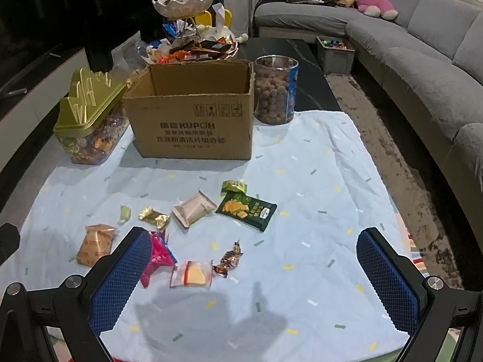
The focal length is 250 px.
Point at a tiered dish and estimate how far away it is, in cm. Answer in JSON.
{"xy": [183, 4], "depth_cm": 59.6}
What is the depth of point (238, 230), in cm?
37.4
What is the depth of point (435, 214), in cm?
82.1
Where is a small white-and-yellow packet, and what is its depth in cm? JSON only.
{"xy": [192, 273], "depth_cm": 31.1}
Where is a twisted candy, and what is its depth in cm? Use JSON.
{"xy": [229, 259], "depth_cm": 32.8}
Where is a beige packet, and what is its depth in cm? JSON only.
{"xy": [194, 208], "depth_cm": 37.9}
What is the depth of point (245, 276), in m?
0.317
